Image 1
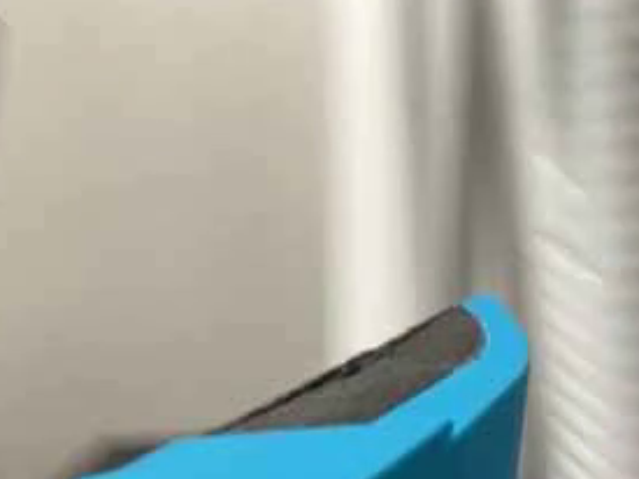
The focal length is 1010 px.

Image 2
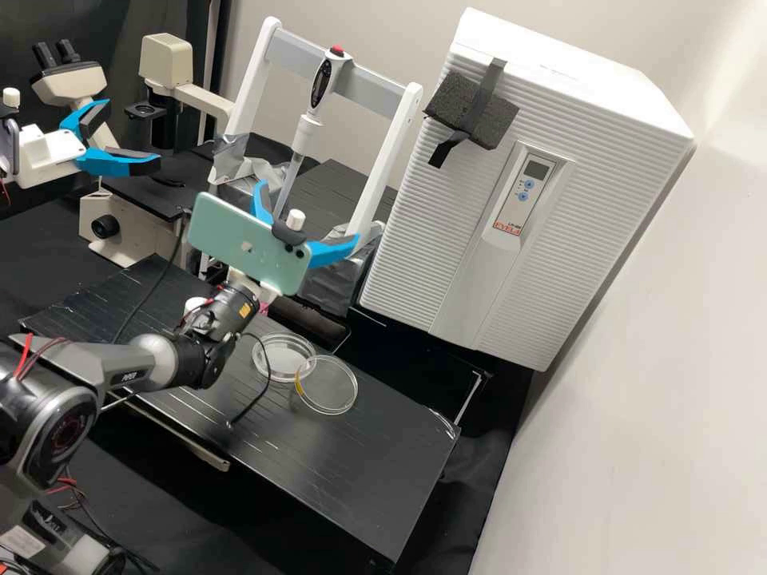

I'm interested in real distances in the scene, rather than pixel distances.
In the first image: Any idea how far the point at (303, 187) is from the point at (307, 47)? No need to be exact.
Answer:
13 centimeters
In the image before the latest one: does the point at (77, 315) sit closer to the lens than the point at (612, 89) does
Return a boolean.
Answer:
false
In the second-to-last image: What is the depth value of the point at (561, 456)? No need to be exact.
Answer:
26 centimeters
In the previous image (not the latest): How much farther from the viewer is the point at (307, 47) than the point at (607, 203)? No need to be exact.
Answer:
69 centimeters
